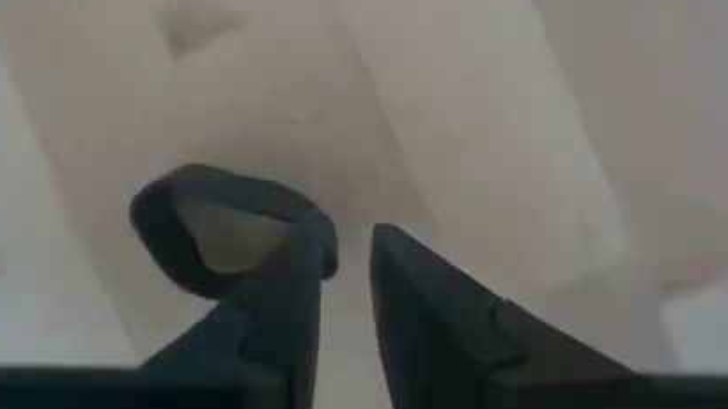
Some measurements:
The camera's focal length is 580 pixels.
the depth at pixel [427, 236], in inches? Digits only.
6.5

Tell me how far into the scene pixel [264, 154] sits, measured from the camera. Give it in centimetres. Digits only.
15.8

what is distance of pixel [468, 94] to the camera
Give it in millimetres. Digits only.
158

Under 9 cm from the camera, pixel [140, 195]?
no

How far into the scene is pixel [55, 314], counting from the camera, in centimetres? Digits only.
16.4

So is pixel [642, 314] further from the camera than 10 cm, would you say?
yes

